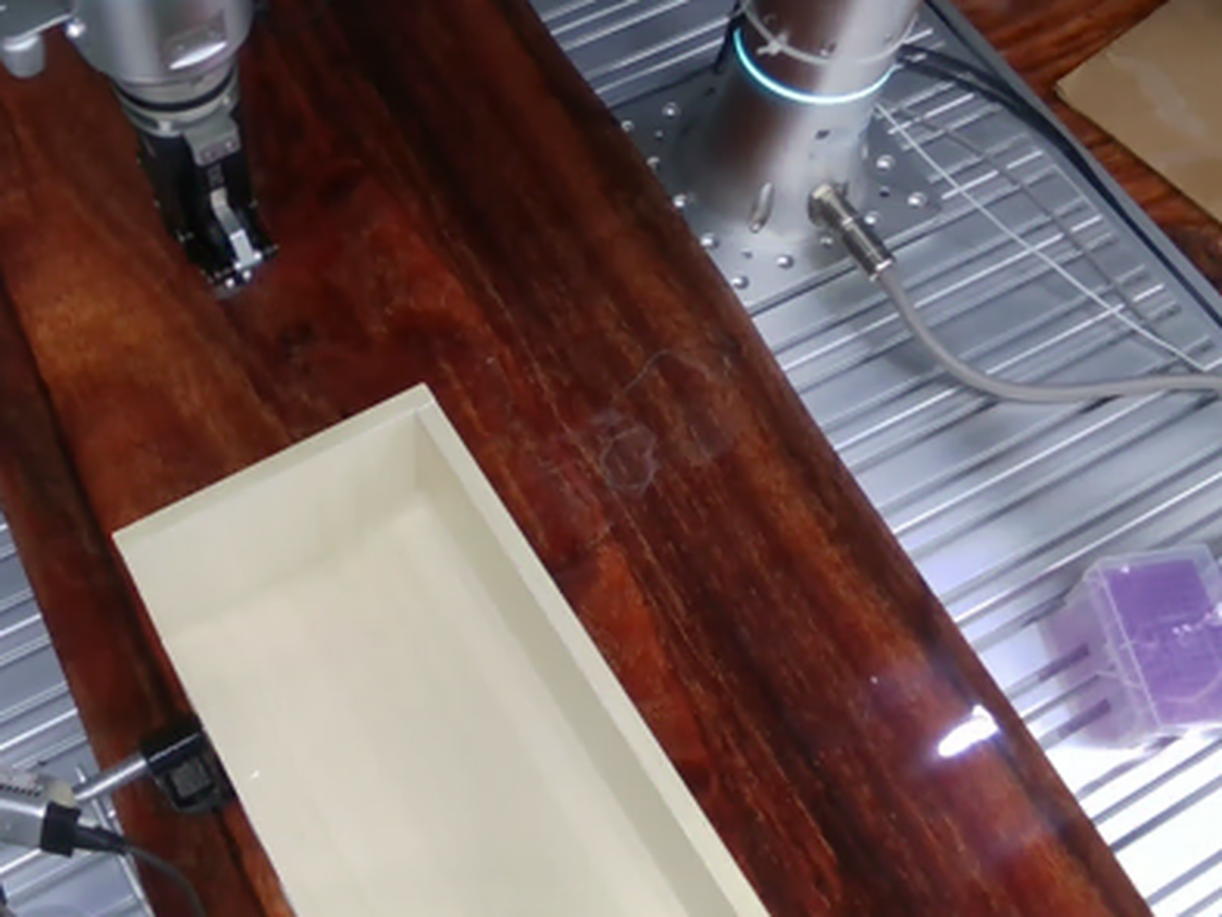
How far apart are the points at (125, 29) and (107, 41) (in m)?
0.017
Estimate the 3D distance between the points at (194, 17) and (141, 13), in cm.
2.7
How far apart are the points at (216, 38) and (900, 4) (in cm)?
52.0
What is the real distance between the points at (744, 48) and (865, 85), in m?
0.095
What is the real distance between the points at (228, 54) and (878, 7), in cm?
49.1
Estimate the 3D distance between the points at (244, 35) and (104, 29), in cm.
7.7
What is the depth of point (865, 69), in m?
1.054
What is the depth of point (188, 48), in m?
0.728
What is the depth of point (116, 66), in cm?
73.8
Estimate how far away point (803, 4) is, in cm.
101.0
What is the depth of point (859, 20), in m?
1.005
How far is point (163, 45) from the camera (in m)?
0.721
